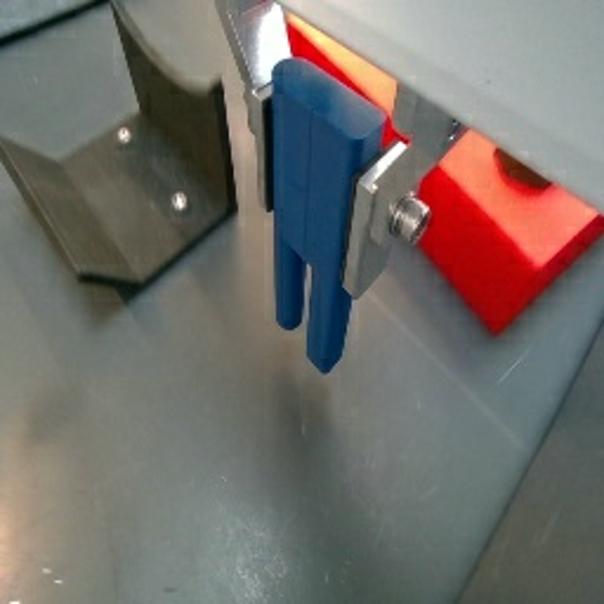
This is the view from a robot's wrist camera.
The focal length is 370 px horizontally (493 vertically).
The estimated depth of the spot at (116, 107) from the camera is 0.316 m.
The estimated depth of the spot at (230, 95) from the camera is 0.325 m.
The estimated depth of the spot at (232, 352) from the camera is 0.213 m.
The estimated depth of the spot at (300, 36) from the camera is 0.278 m.
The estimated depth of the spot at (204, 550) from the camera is 0.168 m.
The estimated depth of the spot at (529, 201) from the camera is 0.199 m.
